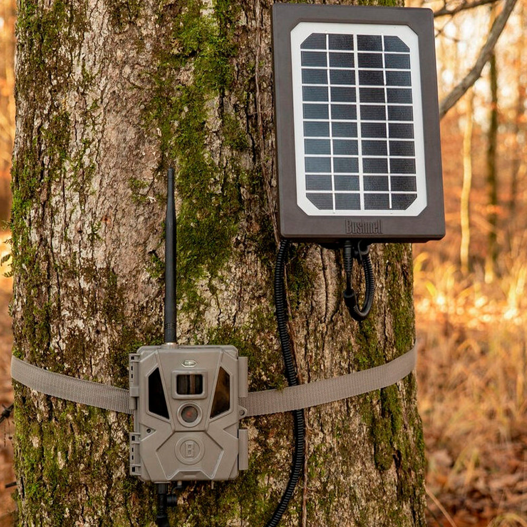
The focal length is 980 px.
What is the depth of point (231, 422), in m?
1.007
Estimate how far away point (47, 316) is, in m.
1.072
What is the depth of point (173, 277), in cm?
103.1
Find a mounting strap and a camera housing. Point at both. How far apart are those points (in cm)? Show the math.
Mounting strap: pixel (248, 404), depth ≈ 105.5 cm
Camera housing: pixel (187, 412), depth ≈ 99.5 cm
Gap across the image ≈ 6.1 cm
Depth gap = 105.5 - 99.5 = 6.0 cm
Total distance = √(gap across the image² + depth gap²) = √(6.1² + 6.0²) = 8.6 cm
